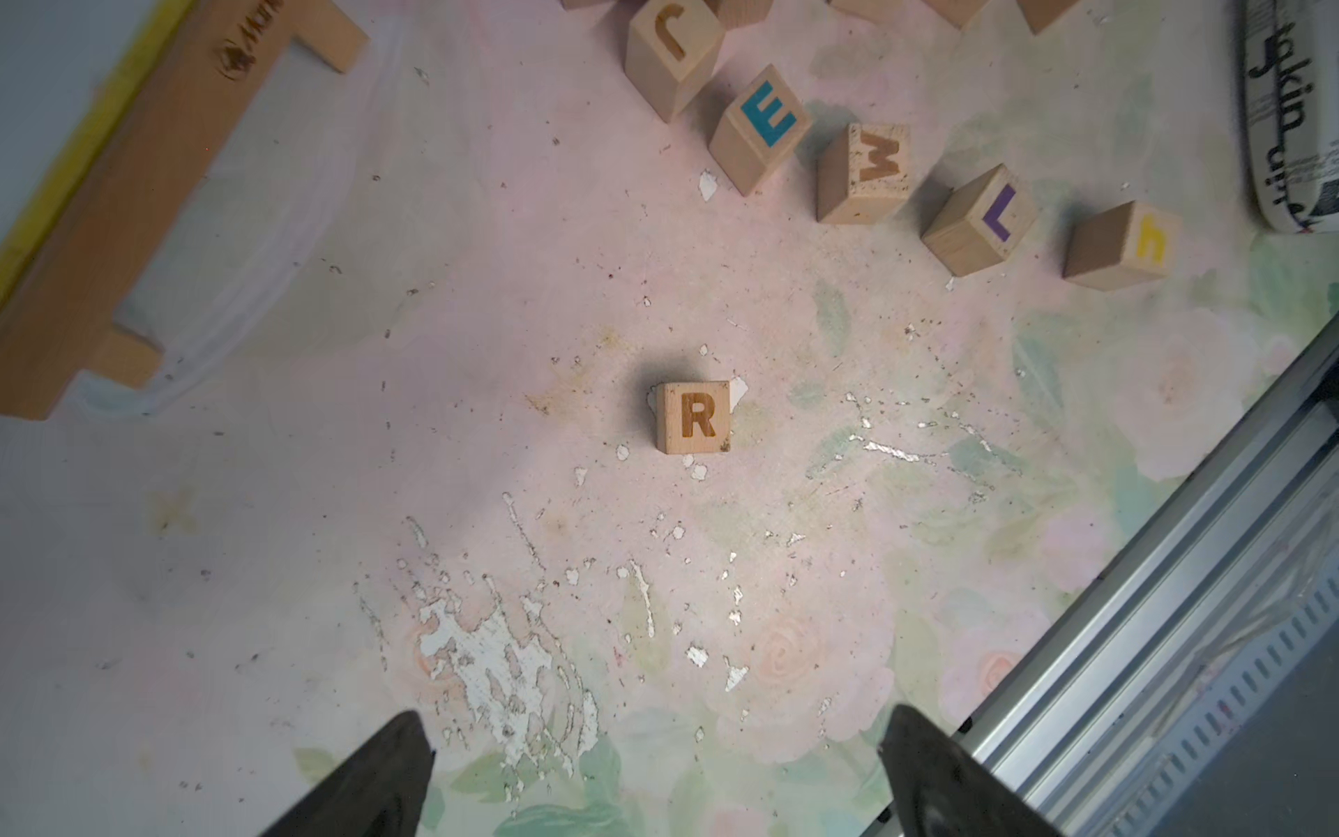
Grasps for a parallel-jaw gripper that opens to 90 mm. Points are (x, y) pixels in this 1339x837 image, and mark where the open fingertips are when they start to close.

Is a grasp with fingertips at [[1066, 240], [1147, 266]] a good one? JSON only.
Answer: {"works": true}

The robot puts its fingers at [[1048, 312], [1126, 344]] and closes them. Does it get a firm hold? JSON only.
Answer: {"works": false, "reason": "misses"}

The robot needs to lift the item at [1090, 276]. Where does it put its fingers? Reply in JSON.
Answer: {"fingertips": [[1082, 312], [1130, 194]]}

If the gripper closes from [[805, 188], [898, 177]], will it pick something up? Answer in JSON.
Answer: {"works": true}

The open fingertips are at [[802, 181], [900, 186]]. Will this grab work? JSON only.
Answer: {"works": true}

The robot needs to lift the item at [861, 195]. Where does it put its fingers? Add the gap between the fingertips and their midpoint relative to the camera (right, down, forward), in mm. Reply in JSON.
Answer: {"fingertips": [[781, 229], [924, 135]], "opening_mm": 85, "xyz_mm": [97, -120, 227]}

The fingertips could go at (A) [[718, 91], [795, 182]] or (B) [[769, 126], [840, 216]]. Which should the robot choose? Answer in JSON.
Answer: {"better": "A", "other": "finger_hits_object"}

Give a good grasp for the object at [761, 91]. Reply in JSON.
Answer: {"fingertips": [[688, 179], [816, 112]]}

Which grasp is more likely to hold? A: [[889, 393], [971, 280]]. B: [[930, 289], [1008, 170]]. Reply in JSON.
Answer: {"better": "B", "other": "finger_hits_object"}

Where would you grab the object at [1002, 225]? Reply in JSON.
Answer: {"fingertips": [[911, 179], [1023, 272]]}

